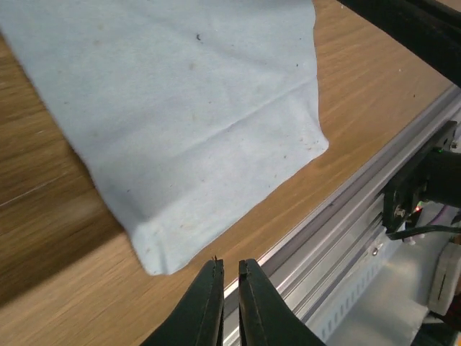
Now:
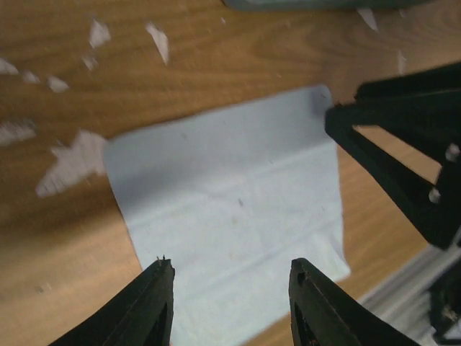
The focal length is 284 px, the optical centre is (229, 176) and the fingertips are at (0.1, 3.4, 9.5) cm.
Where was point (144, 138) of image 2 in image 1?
out of view
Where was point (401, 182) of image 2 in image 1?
out of view
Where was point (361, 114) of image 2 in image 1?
out of view
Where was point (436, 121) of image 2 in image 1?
out of view
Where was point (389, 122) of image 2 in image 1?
out of view
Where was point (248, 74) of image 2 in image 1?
out of view
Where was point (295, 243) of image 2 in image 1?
[270, 107]
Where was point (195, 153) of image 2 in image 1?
out of view
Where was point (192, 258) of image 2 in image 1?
[141, 117]
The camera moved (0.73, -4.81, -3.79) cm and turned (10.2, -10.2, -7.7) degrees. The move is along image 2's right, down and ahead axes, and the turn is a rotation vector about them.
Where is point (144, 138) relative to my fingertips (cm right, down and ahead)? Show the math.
Match in image 1: out of view, so can't triangulate
Estimated depth ~ 12.4 cm
Right of the camera = (x - centre x) * depth / focal length = (144 - 229) * 12.4 / 284 = -3.7 cm
Down from the camera = (y - centre y) * depth / focal length = (138 - 176) * 12.4 / 284 = -1.7 cm
Offset = (right, down, depth) - fingertips = (-3.7, -1.7, 12.4) - (0.1, 3.4, 9.5) = (-3.8, -5.1, 2.9) cm
Between the fingers? no
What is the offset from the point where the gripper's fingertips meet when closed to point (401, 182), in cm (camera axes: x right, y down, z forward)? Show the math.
Match in image 1: out of view, so can't triangulate
Estimated depth ~ 12.8 cm
Right of the camera ~ 7.9 cm
Down from the camera ~ 0.3 cm
Offset = (right, down, depth) - fingertips = (7.9, 0.3, 12.8) - (0.1, 3.4, 9.5) = (7.8, -3.1, 3.3) cm
Between the fingers? no
